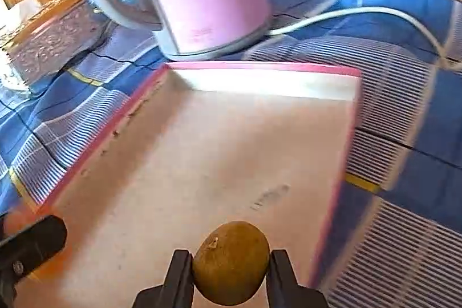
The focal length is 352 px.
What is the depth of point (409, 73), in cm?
25.4
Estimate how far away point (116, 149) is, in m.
0.28
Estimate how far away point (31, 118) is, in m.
0.39
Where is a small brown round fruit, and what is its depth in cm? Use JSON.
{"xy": [230, 263], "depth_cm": 10.4}
